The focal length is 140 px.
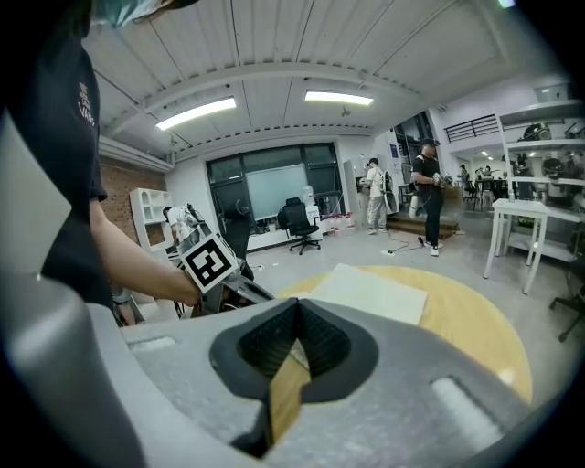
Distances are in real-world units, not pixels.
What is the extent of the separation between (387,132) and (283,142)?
11.744 feet

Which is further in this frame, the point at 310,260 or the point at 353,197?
the point at 353,197

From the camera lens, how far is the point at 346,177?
11.359 feet

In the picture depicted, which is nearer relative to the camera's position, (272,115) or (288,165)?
(272,115)

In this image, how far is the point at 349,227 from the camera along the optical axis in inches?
130.37

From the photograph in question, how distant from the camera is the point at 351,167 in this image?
314.1 centimetres

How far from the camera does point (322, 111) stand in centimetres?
253.6

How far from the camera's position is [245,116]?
228.7 cm

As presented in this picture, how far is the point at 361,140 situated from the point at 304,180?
2.175 meters

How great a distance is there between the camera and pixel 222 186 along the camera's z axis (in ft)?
11.384

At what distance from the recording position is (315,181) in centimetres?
378.4

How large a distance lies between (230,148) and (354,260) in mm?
3760

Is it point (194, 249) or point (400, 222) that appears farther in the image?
point (400, 222)

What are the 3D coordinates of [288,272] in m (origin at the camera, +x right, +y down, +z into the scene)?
(-0.118, 0.674, 2.131)

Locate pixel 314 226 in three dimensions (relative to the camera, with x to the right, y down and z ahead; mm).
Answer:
(404, -88, 2906)

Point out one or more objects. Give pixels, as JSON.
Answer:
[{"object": "bag", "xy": [370, 292]}]

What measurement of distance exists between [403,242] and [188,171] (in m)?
5.175

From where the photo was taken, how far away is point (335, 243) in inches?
115.20
